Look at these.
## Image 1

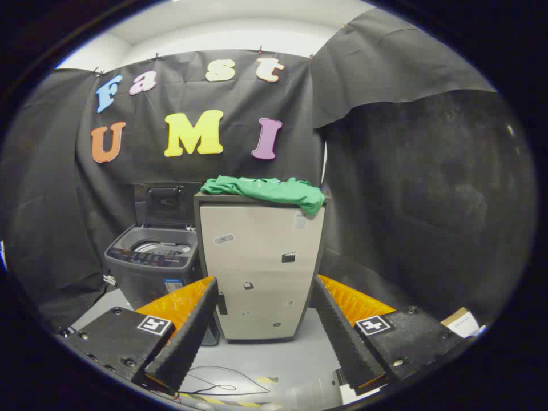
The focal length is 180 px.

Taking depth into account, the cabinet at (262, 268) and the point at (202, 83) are 123 cm apart.
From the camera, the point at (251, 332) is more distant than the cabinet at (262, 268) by 13 cm.
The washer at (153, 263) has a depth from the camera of 49 cm.
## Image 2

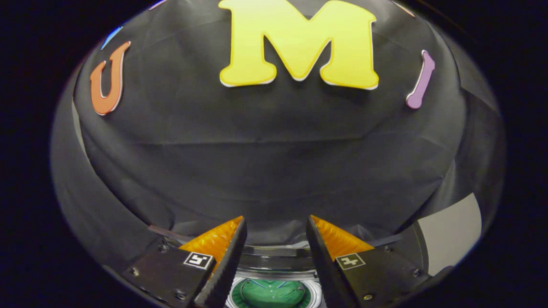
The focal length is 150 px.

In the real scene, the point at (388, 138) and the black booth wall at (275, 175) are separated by 40 cm, point to point.
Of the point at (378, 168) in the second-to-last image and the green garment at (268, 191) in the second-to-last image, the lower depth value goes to the green garment at (268, 191) in the second-to-last image.
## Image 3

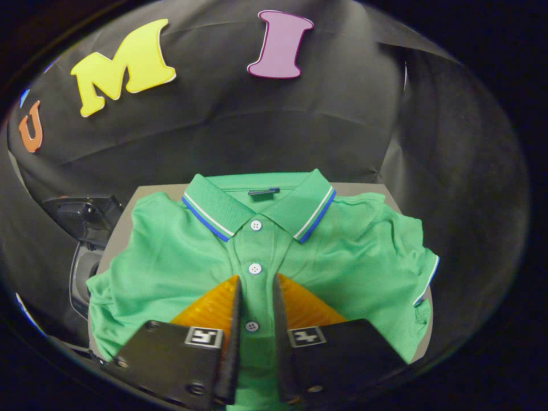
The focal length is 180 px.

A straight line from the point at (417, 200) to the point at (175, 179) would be 83 cm long.
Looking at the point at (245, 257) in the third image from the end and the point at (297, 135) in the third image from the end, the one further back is the point at (297, 135) in the third image from the end.
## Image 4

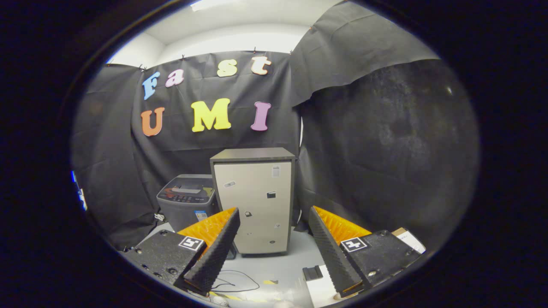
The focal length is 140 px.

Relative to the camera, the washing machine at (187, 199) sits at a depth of 60 cm.
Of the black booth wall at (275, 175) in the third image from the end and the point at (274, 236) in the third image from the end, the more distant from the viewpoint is the point at (274, 236) in the third image from the end.
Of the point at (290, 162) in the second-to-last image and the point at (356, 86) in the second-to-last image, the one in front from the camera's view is the point at (356, 86) in the second-to-last image.
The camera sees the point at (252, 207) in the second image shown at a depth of 59 cm.
